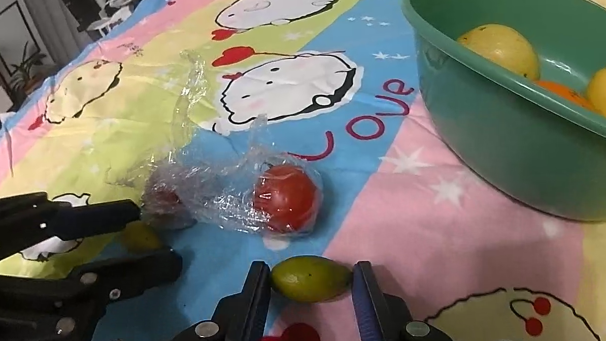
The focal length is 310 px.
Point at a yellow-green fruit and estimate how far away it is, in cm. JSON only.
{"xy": [308, 279], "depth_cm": 11.3}
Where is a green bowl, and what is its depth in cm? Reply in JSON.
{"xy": [550, 153], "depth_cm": 9.3}
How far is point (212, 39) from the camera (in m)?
0.32
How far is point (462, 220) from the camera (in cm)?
13.5
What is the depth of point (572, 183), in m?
0.10
